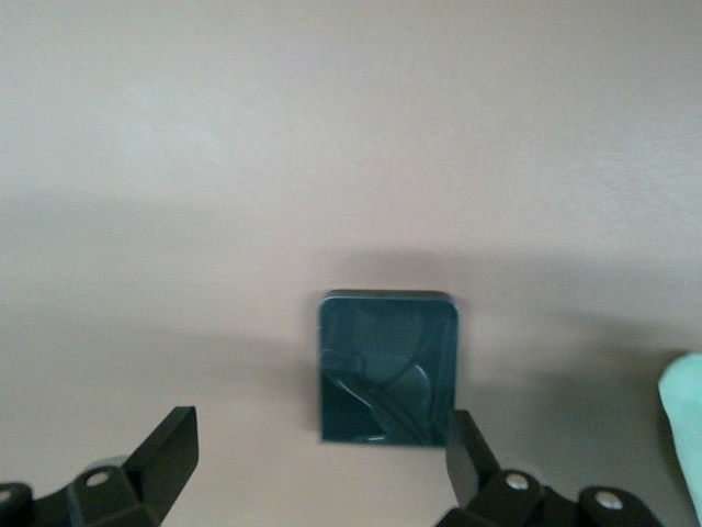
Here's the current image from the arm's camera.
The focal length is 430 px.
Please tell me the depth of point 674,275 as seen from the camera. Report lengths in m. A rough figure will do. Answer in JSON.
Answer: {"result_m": 0.21}
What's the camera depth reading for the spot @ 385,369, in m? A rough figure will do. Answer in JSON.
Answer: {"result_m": 0.22}
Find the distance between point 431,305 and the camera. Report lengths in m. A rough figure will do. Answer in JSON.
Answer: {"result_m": 0.22}
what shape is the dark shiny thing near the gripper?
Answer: square with rounded corners
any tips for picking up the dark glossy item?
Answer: grip it gently by its sides so you don't scratch the shiny face.
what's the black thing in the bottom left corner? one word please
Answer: gripper
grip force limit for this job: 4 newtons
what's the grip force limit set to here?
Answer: the grip force limit is 4 newtons.
